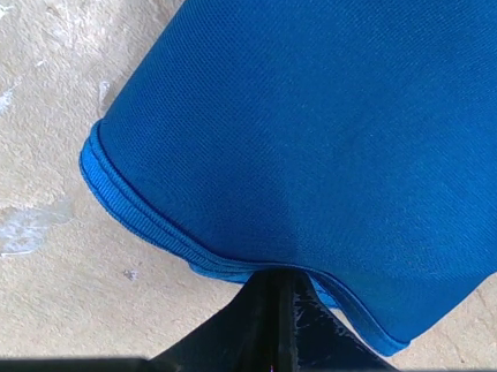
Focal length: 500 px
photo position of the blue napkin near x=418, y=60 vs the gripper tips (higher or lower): higher
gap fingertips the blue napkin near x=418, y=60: 0.073 meters
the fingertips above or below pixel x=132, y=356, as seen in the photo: above
